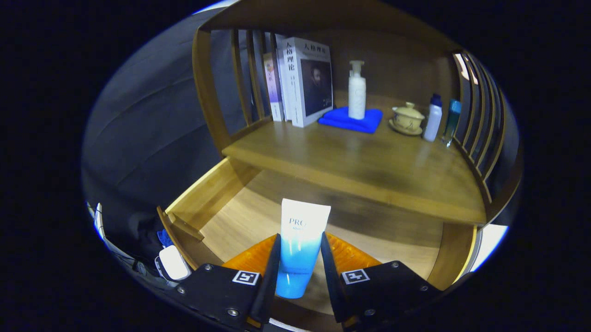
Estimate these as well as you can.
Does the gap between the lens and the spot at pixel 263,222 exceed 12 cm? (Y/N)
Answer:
Y
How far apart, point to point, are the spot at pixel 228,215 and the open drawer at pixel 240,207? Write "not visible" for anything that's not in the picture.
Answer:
The 3D distance between the spot at pixel 228,215 and the open drawer at pixel 240,207 comes to 3.4 cm.
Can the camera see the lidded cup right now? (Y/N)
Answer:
Y
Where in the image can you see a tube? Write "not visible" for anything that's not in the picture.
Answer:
299,245
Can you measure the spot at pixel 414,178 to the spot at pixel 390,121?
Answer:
The spot at pixel 414,178 and the spot at pixel 390,121 sit about 21.8 cm from each other.
